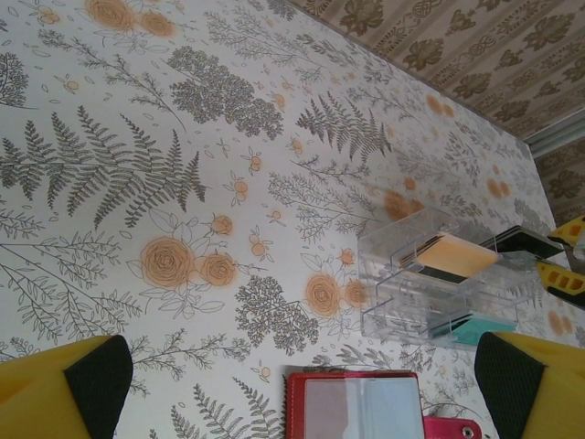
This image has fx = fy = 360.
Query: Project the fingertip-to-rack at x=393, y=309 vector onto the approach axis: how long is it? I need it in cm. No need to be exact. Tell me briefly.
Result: 23 cm in the pointing direction.
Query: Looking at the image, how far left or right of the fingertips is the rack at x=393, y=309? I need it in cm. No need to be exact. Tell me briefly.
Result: Probably 10 cm to the right.
